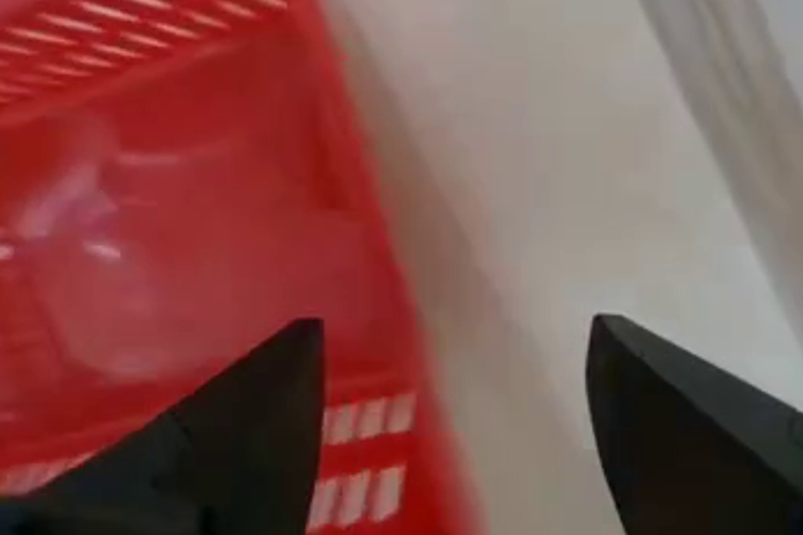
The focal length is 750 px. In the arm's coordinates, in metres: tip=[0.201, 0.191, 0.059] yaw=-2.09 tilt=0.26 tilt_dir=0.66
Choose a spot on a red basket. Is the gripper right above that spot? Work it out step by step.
Red basket: pixel (5, 214)
Where the gripper would land: (505, 216)
Error right in the picture ≈ -0.140 m
Error up in the picture ≈ -0.006 m
Picture right, in the arm's axes = (cos(yaw), sin(yaw)) = (cos(-2.09), sin(-2.09)) = (-0.496, -0.868)
Picture up, in the arm's axes = (-sin(yaw), cos(yaw)) = (0.868, -0.496)
Move = error right × picture right + error up × picture up = -0.140 × (-0.496, -0.868) + (-0.006) × (0.868, -0.496) = (0.064, 0.124) m
Goal = tip + move = (0.201, 0.191) + (0.064, 0.124) = (0.265, 0.315) m
Distance to move = √(0.064² + 0.124²) = 0.140 m
Lined up (within 0.02 m)? 0.140 ≥ 0.02, so no
